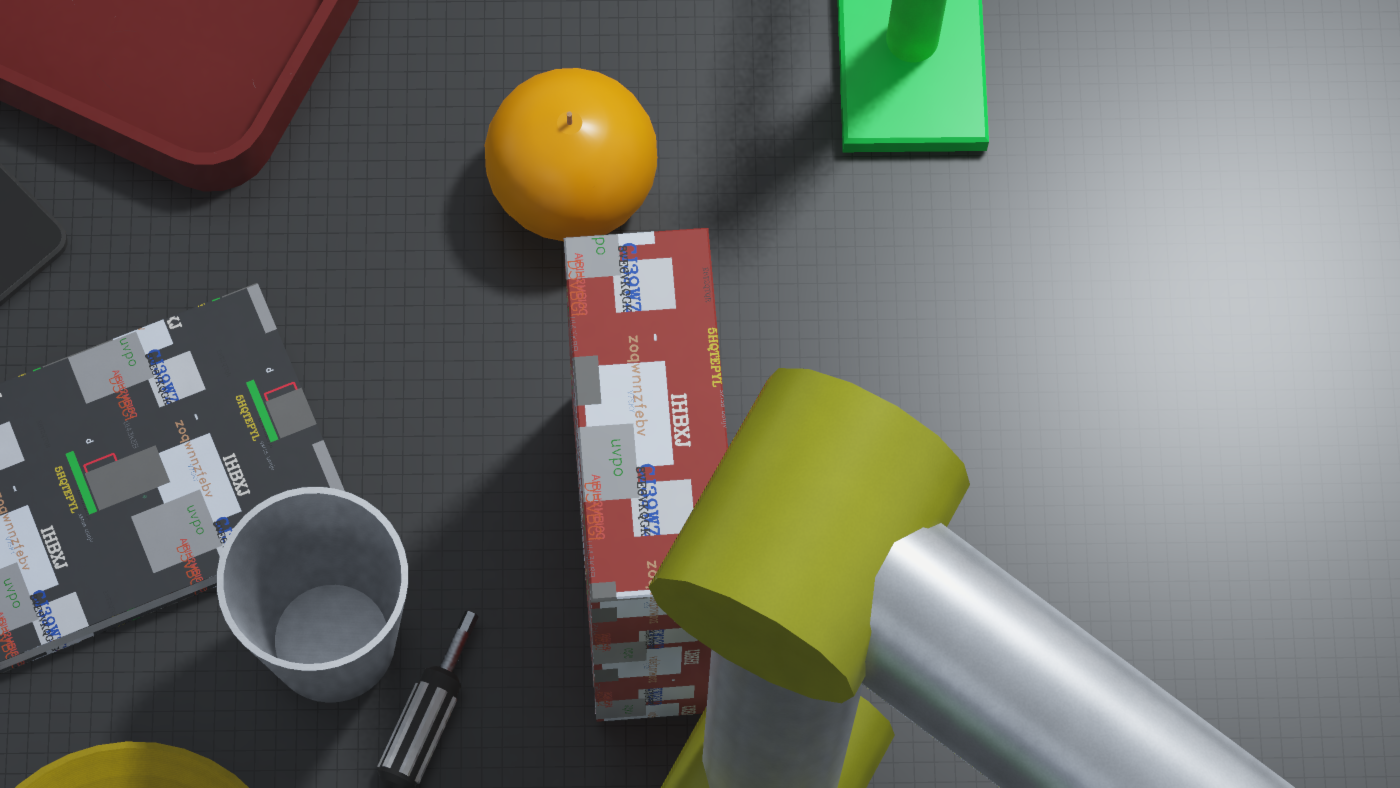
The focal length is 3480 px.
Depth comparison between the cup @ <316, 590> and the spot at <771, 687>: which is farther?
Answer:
the cup @ <316, 590>
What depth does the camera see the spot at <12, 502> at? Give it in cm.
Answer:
about 164 cm
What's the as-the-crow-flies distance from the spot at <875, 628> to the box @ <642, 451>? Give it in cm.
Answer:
about 36 cm
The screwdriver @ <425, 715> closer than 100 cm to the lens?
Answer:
no
